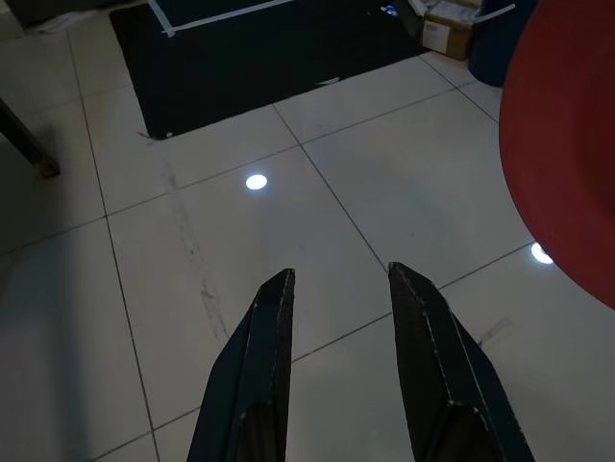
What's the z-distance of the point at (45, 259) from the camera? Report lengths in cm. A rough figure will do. 96 centimetres.
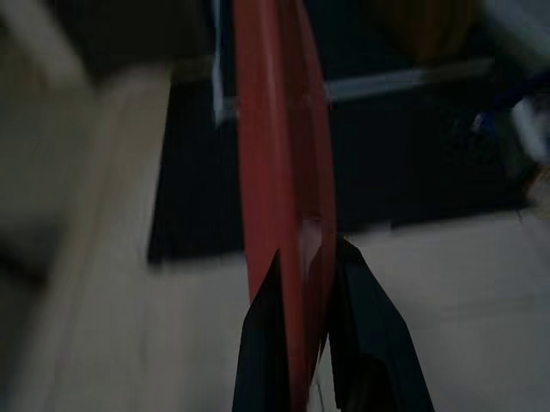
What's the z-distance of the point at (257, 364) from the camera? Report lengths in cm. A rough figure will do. 7 centimetres.
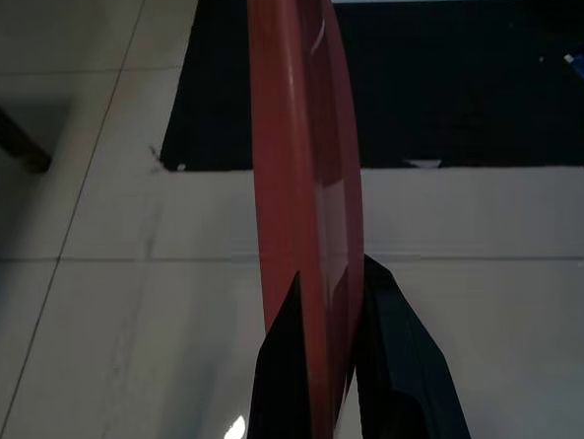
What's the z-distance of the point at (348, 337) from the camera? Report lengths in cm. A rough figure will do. 7 centimetres.
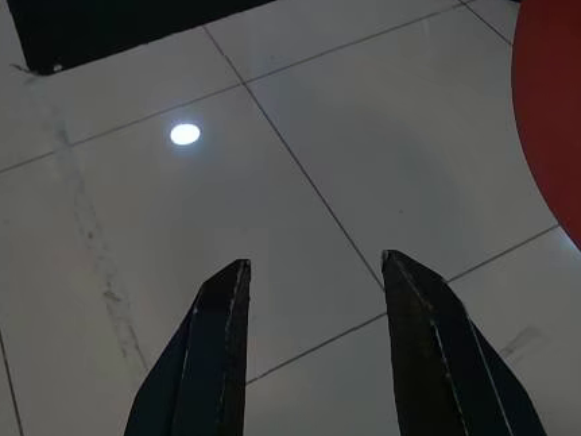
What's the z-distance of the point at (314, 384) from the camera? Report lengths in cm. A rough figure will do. 81 centimetres.
